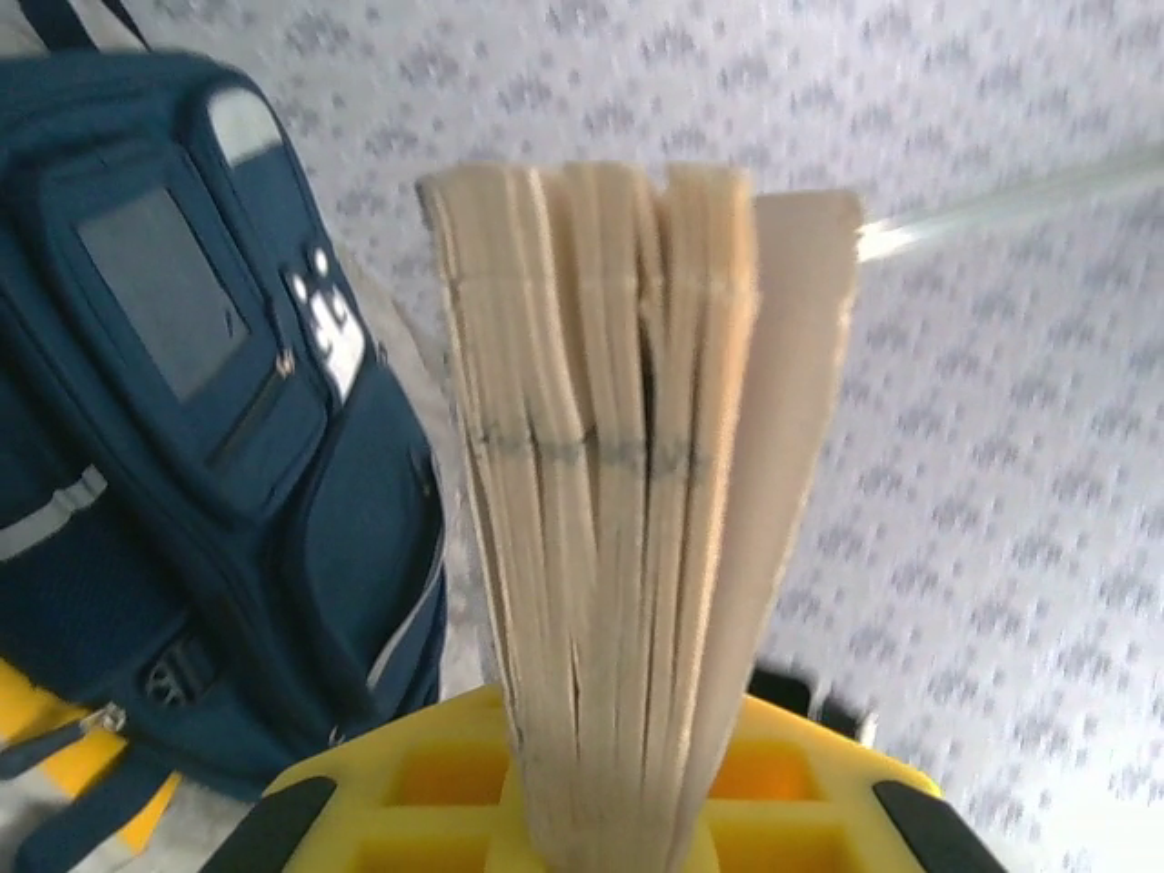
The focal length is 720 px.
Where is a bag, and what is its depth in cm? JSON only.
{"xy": [224, 522], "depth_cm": 31.6}
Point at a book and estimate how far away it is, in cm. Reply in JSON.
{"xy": [624, 431], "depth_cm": 5.0}
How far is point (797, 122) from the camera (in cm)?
72.5
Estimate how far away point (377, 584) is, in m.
0.435
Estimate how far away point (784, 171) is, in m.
0.788
